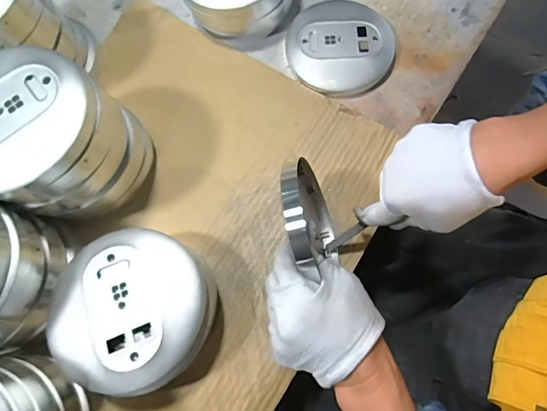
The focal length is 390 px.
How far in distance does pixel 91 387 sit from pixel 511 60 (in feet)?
4.54

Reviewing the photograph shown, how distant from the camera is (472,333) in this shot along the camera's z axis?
0.37 m

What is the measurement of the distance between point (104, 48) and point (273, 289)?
15.72 inches

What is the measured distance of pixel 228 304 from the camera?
16.91 inches

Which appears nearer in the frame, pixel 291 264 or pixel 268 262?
pixel 291 264

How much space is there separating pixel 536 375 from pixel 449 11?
433 mm

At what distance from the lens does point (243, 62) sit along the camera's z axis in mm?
491

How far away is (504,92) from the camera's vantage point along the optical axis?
1164 mm

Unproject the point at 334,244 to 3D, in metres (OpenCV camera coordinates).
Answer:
(0.066, 0.040, 0.414)

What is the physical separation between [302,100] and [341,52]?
7.5 cm

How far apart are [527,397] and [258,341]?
238mm

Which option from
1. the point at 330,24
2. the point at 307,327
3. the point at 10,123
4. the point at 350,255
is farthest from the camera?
the point at 330,24

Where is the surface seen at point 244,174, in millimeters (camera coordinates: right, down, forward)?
(-31, -36, 454)

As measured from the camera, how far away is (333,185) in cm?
43.9

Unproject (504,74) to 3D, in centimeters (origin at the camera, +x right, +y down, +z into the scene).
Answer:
(74.8, -42.2, 116.9)

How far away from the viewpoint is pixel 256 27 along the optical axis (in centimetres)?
47.8

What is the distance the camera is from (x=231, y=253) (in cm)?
43.7

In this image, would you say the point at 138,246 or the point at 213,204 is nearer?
the point at 138,246

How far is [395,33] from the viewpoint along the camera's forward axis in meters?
0.48

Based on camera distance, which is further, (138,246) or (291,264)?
(138,246)

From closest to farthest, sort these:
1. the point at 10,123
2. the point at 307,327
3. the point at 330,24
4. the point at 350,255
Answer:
the point at 307,327 < the point at 10,123 < the point at 350,255 < the point at 330,24

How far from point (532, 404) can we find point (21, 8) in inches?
22.91

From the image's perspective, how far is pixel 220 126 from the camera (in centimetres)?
47.2
